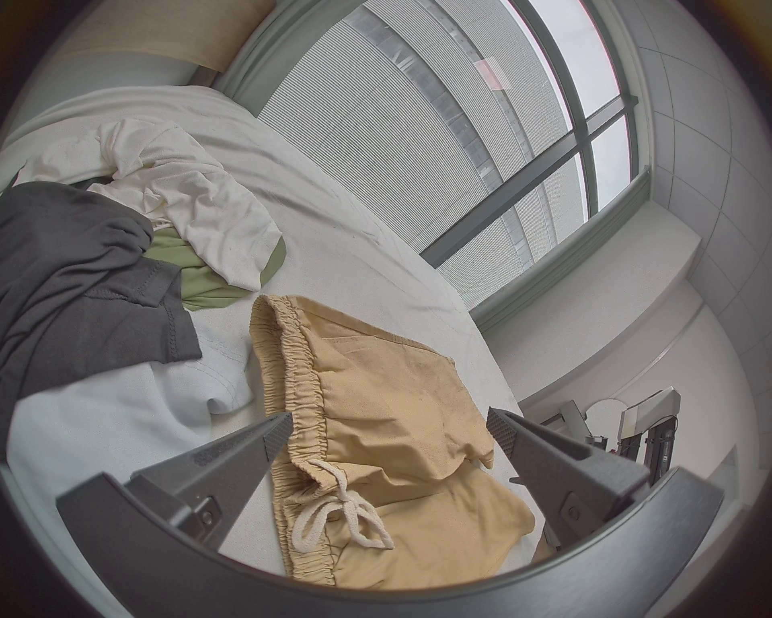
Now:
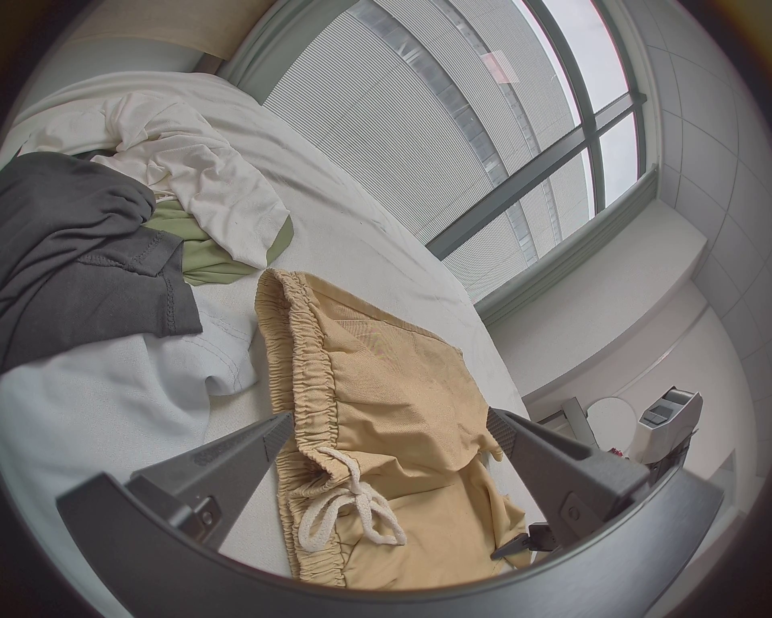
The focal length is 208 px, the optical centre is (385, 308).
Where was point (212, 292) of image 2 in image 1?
[209, 317]
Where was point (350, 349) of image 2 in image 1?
[339, 368]
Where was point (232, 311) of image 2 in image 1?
[229, 334]
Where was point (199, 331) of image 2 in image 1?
[199, 356]
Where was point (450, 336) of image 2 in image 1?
[443, 346]
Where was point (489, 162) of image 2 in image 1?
[484, 168]
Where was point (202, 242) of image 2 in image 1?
[199, 269]
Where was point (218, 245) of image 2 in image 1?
[214, 271]
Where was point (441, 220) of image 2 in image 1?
[435, 229]
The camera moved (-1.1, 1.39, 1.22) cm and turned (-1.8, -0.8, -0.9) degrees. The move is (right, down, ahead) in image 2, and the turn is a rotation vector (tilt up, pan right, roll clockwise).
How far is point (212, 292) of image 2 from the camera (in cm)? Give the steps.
Same point in image 1: (209, 317)
Lens distortion: too large to triangulate
Estimated depth ≈ 14.2 cm
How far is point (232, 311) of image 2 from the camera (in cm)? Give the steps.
Same point in image 1: (229, 334)
Lens distortion: too large to triangulate
Estimated depth ≈ 14.8 cm
